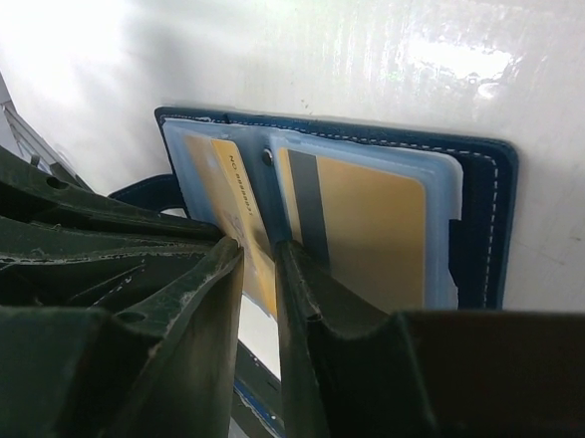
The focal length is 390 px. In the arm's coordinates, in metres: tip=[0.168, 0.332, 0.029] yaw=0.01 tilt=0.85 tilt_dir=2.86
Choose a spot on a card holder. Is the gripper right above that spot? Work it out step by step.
Card holder: pixel (478, 238)
Where the gripper would land: (273, 235)
Error right in the picture ~ 0.064 m
Error up in the picture ~ 0.040 m
Picture right, in the arm's axes = (cos(yaw), sin(yaw)) = (cos(0.01), sin(0.01)) = (1.000, 0.010)
Picture up, in the arm's axes = (-sin(yaw), cos(yaw)) = (-0.010, 1.000)
Move = error right * picture right + error up * picture up = 0.064 * (1.000, 0.010) + 0.040 * (-0.010, 1.000) = (0.064, 0.041) m
New position = tip + move = (0.168, 0.332) + (0.064, 0.041) = (0.232, 0.373) m
Length of the move = sqrt(0.064**2 + 0.041**2) = 0.076 m
Lined up (within 0.02 m)? 0.076 >= 0.02, so no
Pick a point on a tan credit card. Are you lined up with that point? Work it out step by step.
Tan credit card: pixel (357, 216)
Where the gripper would land: (273, 235)
Error right in the picture ~ 0.033 m
Error up in the picture ~ 0.030 m
Picture right, in the arm's axes = (cos(yaw), sin(yaw)) = (cos(0.01), sin(0.01)) = (1.000, 0.010)
Picture up, in the arm's axes = (-sin(yaw), cos(yaw)) = (-0.010, 1.000)
Move = error right * picture right + error up * picture up = 0.033 * (1.000, 0.010) + 0.030 * (-0.010, 1.000) = (0.033, 0.030) m
New position = tip + move = (0.168, 0.332) + (0.033, 0.030) = (0.201, 0.362) m
Length of the move = sqrt(0.033**2 + 0.030**2) = 0.045 m
Lined up (within 0.02 m)? 0.045 >= 0.02, so no
